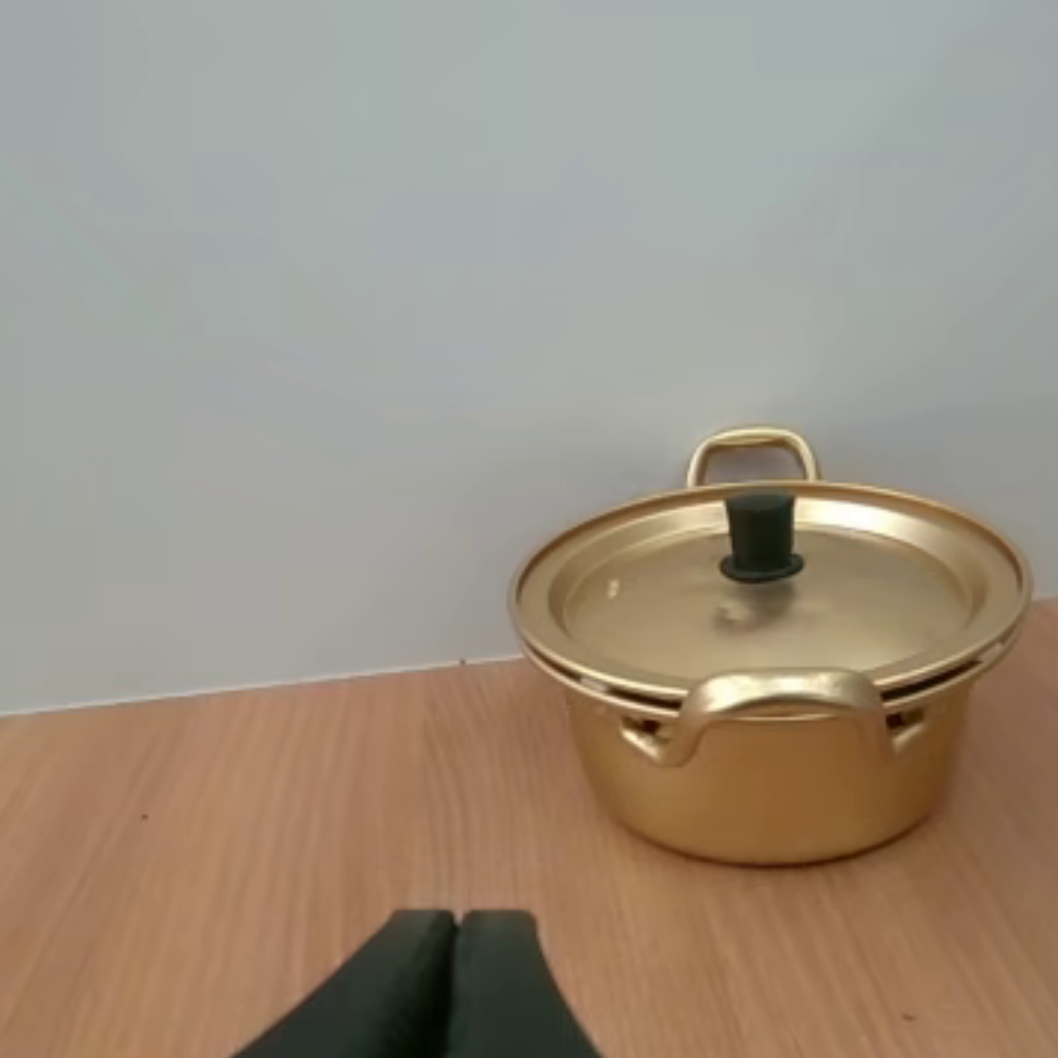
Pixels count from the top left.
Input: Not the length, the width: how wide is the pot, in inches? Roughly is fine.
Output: around 6 in
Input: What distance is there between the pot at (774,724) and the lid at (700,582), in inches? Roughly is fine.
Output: around 3 in
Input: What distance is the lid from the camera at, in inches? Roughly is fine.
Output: around 15 in
